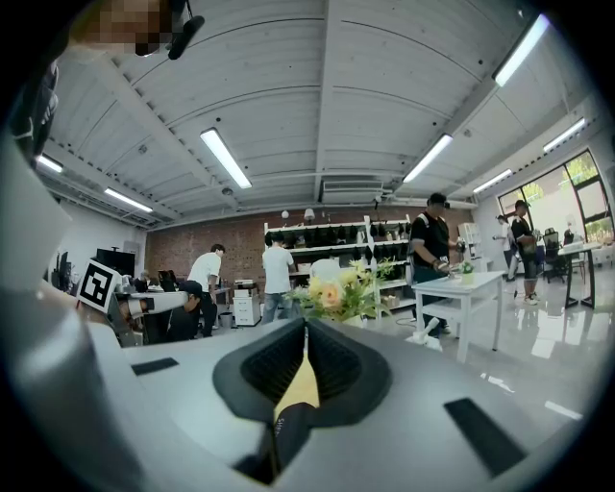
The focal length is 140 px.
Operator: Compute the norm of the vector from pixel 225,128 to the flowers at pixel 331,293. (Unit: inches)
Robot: 95.7 in.
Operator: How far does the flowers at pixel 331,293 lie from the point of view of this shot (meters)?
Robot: 0.291 m.
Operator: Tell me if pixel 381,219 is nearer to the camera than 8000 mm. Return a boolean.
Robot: True
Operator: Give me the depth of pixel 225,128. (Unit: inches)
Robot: 58.8 in.
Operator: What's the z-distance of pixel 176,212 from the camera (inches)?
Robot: 132.7 in.
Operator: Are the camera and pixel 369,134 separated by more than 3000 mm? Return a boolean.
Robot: False
